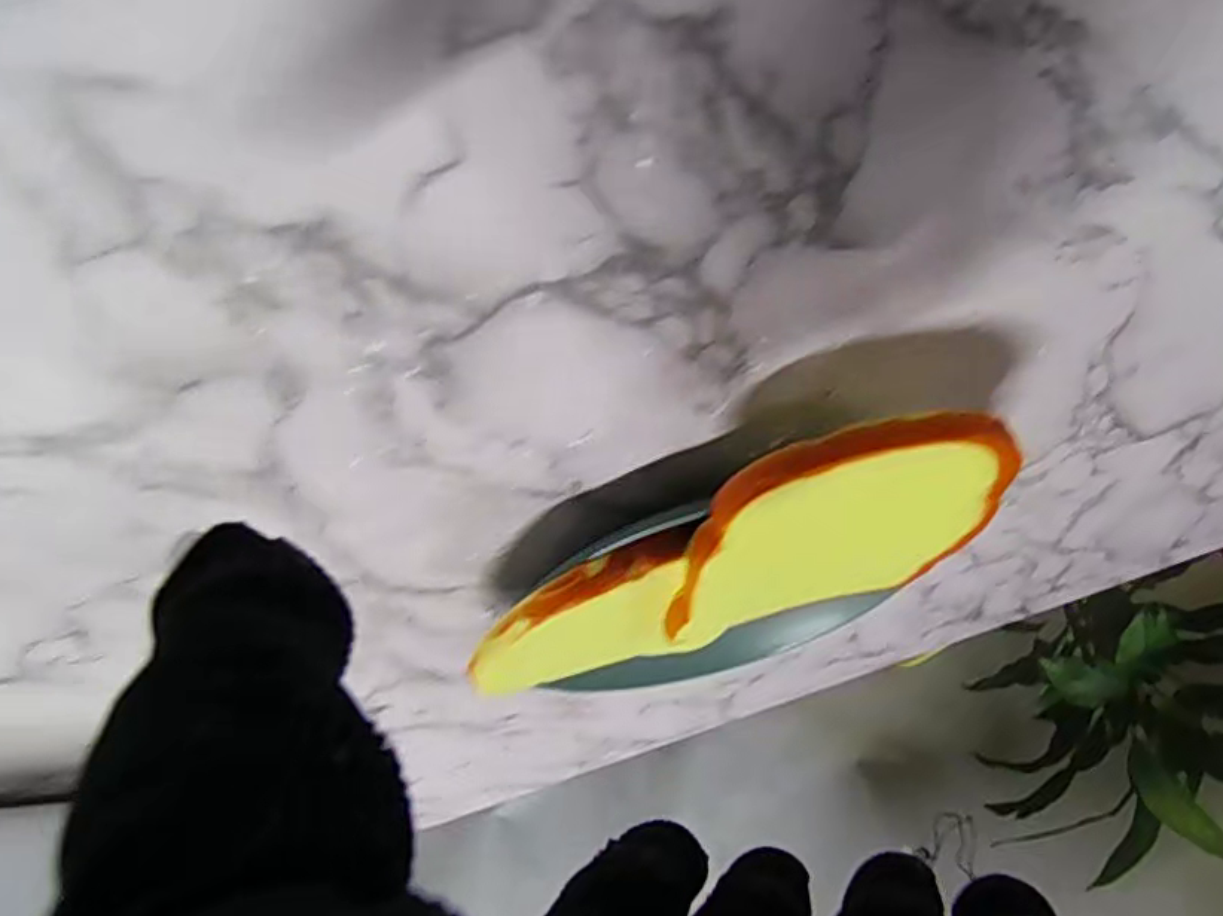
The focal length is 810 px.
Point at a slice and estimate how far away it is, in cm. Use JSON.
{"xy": [845, 513], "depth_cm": 24.9}
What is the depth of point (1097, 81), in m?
0.166
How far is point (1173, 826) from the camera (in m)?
0.714
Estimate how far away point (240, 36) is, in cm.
11.7
